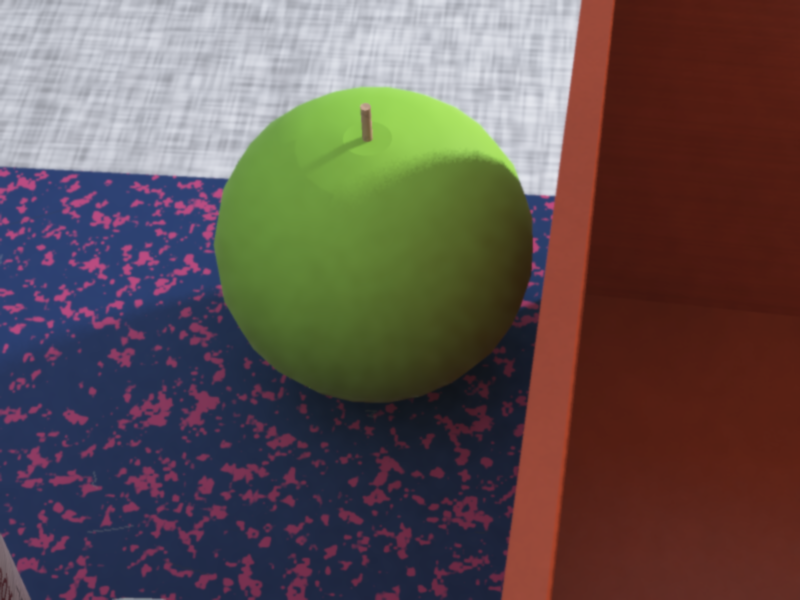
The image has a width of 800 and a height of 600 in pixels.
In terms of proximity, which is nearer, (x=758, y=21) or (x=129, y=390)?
(x=758, y=21)

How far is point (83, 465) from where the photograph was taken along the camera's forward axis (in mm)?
384

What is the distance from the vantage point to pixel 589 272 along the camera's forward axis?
405 mm

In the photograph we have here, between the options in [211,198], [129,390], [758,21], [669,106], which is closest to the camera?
[758,21]

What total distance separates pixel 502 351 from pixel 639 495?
0.059 m

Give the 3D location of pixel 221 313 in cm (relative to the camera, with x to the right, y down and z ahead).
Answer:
(-5.0, 0.4, 41.6)

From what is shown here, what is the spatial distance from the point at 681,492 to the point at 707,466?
11 mm

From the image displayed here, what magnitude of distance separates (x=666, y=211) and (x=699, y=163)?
0.063 feet

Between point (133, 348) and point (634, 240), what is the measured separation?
0.141 m

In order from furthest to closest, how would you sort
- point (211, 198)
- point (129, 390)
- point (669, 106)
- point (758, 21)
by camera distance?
point (211, 198), point (129, 390), point (669, 106), point (758, 21)

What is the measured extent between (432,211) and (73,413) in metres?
0.120

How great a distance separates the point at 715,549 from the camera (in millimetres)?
359

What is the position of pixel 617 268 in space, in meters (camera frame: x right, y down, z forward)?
(0.059, -0.009, 0.402)

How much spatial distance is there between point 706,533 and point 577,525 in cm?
3.2

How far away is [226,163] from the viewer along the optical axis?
1380 millimetres

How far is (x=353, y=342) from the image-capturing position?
1.141 feet

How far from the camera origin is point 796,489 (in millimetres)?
369

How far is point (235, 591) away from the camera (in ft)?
1.178

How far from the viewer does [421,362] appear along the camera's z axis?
354 millimetres

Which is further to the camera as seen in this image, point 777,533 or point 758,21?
point 777,533

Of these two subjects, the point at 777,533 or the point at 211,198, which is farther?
the point at 211,198

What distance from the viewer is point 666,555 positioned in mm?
358

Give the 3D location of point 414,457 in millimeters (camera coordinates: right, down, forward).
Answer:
(4, 41, 383)
